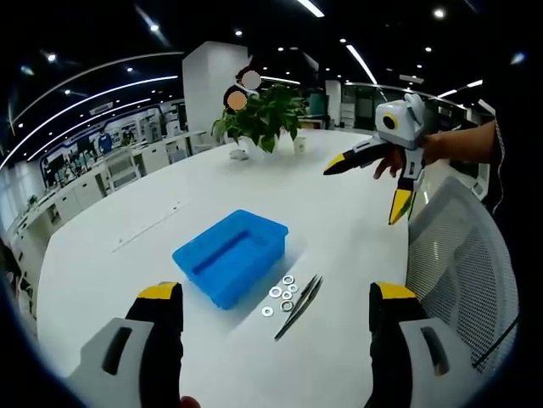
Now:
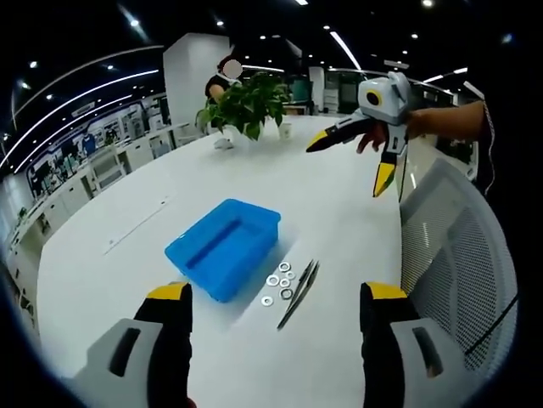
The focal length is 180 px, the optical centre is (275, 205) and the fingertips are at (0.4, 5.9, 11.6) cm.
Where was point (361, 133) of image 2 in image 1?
[379, 157]
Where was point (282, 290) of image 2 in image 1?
[283, 302]
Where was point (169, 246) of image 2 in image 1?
[177, 251]
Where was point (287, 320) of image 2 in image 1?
[285, 331]
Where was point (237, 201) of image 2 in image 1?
[247, 213]
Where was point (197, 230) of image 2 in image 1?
[206, 238]
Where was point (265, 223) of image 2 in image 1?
[272, 236]
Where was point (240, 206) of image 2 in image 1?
[250, 217]
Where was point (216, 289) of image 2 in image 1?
[219, 296]
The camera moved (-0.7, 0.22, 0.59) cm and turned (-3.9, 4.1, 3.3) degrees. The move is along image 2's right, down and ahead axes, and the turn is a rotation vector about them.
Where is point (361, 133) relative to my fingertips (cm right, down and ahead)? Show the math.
Same point in image 1: (379, 157)
Lens distortion: too large to triangulate
Estimated depth ≈ 25.6 cm
Right of the camera ≈ 14.3 cm
Down from the camera ≈ -11.9 cm
Offset = (right, down, depth) - fingertips = (14.3, -11.9, 25.6) - (0.4, 5.9, 11.6) = (13.9, -17.8, 14.0) cm
Between the fingers? no
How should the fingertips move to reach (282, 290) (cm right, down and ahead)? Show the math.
Same point in image 1: (283, 302)
Lens distortion: small
Without the rotation = (283, 302) rotated by (3.9, -4.1, -3.3) degrees = (275, 286)
Shift in x = 275 - 282 = -7 px, too small to triangulate
Estimated depth ≈ 23.4 cm
Right of the camera ≈ 0.9 cm
Down from the camera ≈ 12.0 cm
Offset = (right, down, depth) - fingertips = (0.9, 12.0, 23.4) - (0.4, 5.9, 11.6) = (0.5, 6.1, 11.8) cm
Between the fingers? no
